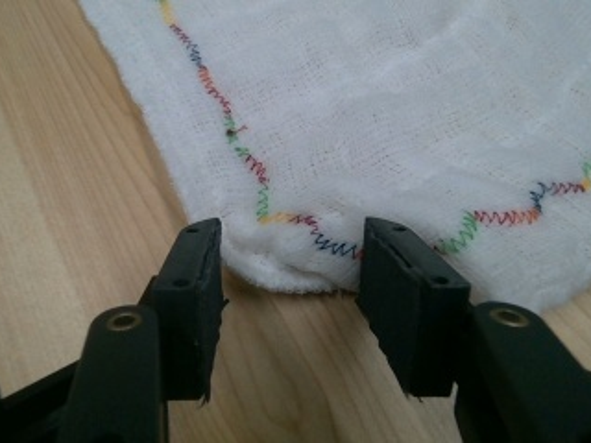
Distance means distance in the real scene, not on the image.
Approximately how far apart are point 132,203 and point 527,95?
13.6 centimetres

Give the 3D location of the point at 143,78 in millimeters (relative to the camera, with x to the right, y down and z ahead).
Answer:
(-54, -51, 137)

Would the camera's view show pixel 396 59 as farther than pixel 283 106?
Yes

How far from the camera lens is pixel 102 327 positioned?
0.06m

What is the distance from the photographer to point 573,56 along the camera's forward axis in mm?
161

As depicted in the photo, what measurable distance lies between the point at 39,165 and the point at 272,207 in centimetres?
7.8

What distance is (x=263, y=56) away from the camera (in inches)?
5.69

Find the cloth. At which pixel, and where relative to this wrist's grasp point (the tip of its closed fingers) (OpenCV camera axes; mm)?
(425, 111), offset (42, -41, 18)

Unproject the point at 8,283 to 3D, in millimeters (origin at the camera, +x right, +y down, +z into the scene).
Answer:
(-80, 17, 104)

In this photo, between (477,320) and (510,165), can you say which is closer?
(477,320)

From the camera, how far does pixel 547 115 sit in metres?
0.14

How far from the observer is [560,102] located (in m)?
0.15

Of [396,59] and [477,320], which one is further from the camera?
[396,59]

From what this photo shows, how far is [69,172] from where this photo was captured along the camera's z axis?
0.12 meters

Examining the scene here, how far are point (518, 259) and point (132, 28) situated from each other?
0.491 feet

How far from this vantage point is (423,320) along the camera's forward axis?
0.07 metres

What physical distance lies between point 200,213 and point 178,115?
0.04 m

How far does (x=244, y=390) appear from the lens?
10.1cm
